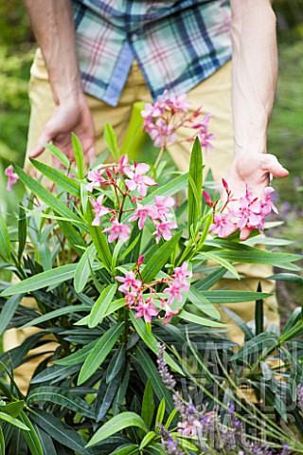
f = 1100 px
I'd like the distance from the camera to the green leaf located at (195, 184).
roughly 4.8ft
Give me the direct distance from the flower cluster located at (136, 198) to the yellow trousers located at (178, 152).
roughly 2.1ft
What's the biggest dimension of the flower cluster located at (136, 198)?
roughly 0.4ft
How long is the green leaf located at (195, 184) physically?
roughly 0.4ft
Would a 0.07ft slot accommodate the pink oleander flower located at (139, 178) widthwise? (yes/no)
no
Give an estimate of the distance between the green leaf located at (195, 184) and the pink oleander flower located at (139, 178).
roughly 0.3ft
